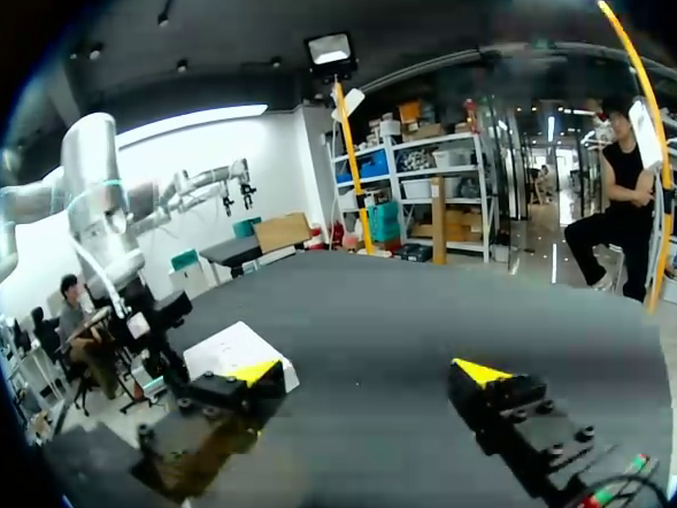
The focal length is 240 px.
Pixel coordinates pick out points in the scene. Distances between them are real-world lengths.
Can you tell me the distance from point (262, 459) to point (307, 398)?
11.0 centimetres

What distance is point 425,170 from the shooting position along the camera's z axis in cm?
252.2

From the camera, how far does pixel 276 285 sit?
0.74 m

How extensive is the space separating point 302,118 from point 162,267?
3.00m

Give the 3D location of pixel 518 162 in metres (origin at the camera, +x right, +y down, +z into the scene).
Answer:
(3.291, -1.803, 3.334)

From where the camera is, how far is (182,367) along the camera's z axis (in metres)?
0.30

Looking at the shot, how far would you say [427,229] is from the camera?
2.90 meters

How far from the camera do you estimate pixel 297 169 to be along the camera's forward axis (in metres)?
3.78

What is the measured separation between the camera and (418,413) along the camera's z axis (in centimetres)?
21.9

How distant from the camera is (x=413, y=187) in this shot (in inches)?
109.59

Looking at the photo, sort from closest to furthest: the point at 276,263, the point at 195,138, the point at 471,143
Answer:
the point at 276,263 → the point at 471,143 → the point at 195,138

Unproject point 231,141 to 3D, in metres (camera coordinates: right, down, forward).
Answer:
(-1.592, -1.644, 3.011)

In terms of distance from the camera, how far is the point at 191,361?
1.058 ft

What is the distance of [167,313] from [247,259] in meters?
1.29

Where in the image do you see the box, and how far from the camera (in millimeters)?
(228,346), 363 millimeters

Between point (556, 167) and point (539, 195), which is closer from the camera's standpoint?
point (556, 167)

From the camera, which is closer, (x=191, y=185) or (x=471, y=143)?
(x=191, y=185)

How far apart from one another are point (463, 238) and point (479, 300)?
240.2 cm
